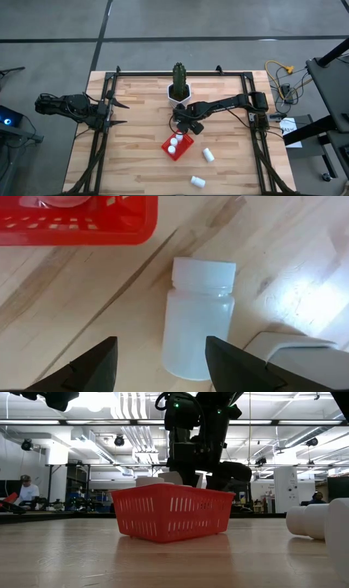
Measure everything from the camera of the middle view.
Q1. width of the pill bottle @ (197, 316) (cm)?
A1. 3.8 cm

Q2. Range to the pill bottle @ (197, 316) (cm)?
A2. 11.8 cm

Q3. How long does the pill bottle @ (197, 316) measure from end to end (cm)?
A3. 6.9 cm

